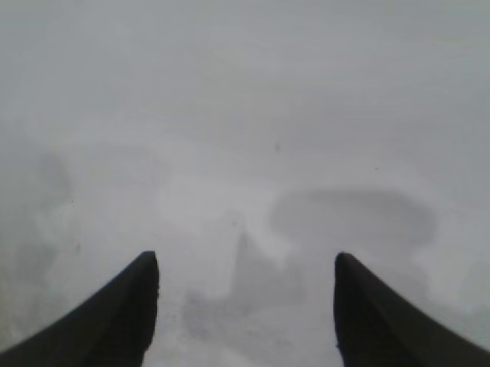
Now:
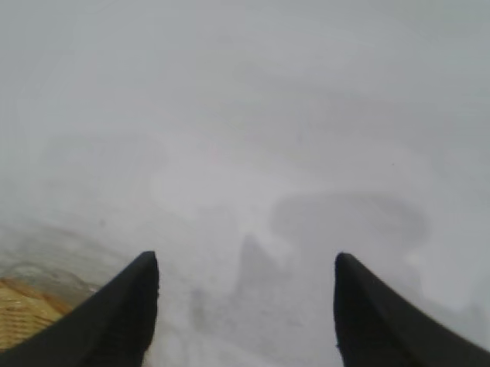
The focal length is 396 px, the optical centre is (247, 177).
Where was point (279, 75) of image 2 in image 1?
[252, 84]
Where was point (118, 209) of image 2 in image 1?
[96, 234]
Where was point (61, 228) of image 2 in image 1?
[38, 258]
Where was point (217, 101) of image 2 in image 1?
[191, 114]
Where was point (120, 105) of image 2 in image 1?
[92, 126]
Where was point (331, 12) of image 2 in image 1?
[300, 15]
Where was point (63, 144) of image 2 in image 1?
[36, 170]
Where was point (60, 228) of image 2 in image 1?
[38, 258]
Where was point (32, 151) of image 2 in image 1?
[5, 180]
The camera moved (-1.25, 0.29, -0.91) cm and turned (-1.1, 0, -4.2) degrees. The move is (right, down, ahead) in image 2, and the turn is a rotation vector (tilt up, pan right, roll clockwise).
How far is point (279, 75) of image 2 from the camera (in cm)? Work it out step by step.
Match in image 1: (252, 84)
Lens distortion: small
With the camera's turn undone = (252, 84) rotated by (1.1, 0, 4.2) degrees = (259, 77)
Parallax in x = 259 - 279 = -20 px
Pixels from centre = 259 - 247 = 12 px
Depth = (focal length * move right - pixels from centre * move ahead) / parallax = (396 * (-1.25) - 12 * (-0.91)) / (-20) = (-495 - (-10.92)) / (-20) = -484.08 / (-20) = 24.2 cm
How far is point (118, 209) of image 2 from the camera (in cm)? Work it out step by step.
Match in image 1: (96, 234)
Lens distortion: small
With the camera's turn undone = (96, 234) rotated by (1.1, 0, 4.2) degrees = (93, 215)
Parallax in x = 93 - 118 = -25 px
Pixels from centre = 93 - 247 = -154 px
Depth = (focal length * move right - pixels from centre * move ahead) / parallax = (396 * (-1.25) - (-154) * (-0.91)) / (-25) = (-495 - 140.14) / (-25) = -635.14 / (-25) = 25.4 cm
